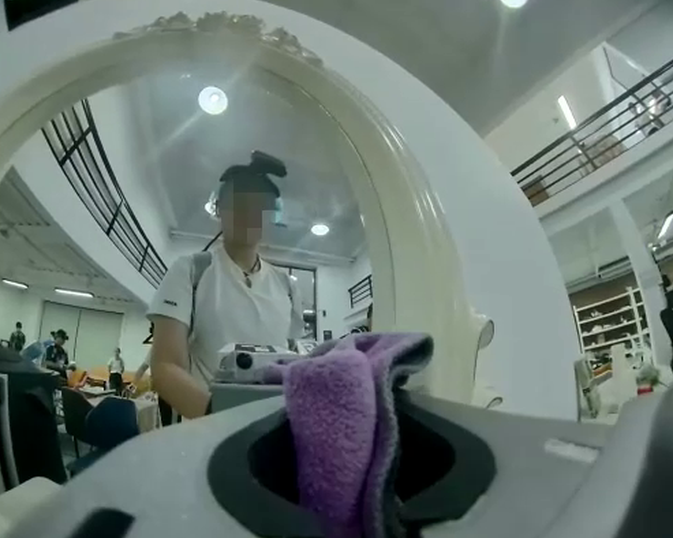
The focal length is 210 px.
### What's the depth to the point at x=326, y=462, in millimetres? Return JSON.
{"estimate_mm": 59}

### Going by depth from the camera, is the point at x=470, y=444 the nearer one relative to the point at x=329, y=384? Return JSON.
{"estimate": true}

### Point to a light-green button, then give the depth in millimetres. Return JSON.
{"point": null, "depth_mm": null}

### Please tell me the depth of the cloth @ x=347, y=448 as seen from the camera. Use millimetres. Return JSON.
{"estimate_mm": 60}

